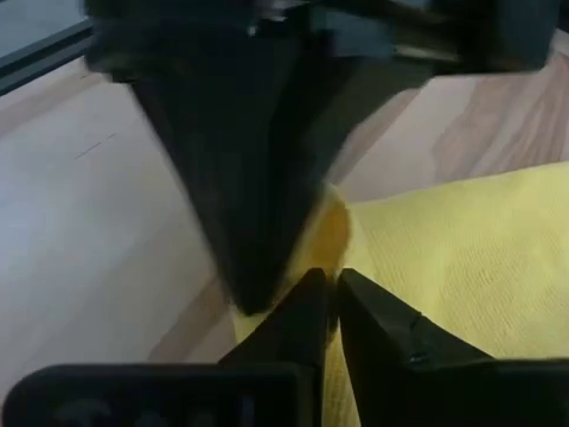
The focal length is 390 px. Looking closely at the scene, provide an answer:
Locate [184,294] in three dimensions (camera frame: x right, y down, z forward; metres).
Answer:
(-0.036, 0.029, 0.138)

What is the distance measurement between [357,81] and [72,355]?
0.118 metres

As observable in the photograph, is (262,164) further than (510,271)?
No

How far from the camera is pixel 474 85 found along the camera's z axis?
23.1 centimetres

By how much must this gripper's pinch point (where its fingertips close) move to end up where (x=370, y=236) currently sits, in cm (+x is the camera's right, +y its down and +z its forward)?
(2.1, -1.0, 4.4)

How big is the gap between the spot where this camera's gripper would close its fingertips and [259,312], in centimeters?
2.3

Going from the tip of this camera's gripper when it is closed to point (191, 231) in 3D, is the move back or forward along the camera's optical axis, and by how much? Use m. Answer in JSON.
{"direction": "forward", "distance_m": 0.043}

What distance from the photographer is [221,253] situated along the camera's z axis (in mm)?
104

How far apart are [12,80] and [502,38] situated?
7.93 inches

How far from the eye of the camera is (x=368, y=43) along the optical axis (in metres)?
0.081

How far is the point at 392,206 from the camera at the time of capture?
0.164 metres

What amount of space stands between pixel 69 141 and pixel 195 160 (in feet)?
0.336

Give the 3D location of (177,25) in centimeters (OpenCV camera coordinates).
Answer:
(-1.9, -3.3, 6.9)

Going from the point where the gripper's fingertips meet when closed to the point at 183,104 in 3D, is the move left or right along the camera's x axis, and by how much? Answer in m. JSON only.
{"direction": "left", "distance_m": 0.036}

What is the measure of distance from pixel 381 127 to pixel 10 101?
17.5 centimetres

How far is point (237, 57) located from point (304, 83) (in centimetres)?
1.5

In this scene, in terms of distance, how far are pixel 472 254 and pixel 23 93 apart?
0.210 metres

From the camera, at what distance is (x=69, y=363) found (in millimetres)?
121

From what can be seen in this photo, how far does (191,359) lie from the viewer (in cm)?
12.7

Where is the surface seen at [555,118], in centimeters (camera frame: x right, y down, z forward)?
(16.2, -5.7, 22.5)

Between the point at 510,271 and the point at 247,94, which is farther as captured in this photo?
the point at 510,271

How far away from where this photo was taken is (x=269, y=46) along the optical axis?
7.4 cm

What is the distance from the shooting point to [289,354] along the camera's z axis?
6.0cm

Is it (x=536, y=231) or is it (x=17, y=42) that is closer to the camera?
(x=536, y=231)

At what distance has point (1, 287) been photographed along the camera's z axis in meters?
0.130

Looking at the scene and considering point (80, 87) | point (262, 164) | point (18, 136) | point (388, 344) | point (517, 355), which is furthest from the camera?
point (80, 87)

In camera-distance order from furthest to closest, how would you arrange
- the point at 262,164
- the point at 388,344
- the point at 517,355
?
the point at 517,355, the point at 262,164, the point at 388,344
